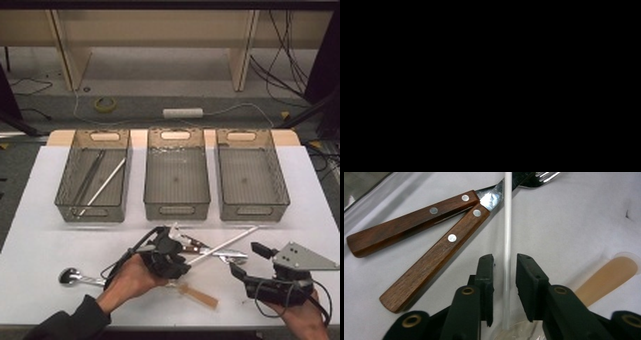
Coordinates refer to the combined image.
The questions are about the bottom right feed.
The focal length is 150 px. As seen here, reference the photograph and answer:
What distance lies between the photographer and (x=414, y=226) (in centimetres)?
11.1

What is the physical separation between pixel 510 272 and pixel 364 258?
0.107 m

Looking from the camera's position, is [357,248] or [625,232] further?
[625,232]

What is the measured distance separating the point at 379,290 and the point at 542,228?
0.441 feet

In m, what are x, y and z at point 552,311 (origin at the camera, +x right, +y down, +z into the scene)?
(0.025, 0.023, 0.063)

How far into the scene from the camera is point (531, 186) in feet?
0.468

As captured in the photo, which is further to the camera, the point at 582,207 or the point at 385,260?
the point at 582,207

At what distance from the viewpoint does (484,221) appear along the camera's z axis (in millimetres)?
129

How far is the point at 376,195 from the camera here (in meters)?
0.123

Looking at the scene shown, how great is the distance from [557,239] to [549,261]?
0.023 meters

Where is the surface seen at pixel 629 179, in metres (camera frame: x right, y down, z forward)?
(0.150, -0.084, 0.165)

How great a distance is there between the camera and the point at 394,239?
109mm

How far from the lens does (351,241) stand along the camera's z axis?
0.333 feet

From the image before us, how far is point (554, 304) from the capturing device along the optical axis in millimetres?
62

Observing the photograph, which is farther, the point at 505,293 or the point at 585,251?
the point at 585,251

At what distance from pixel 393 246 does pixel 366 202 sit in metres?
0.045

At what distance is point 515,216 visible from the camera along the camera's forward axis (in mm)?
134
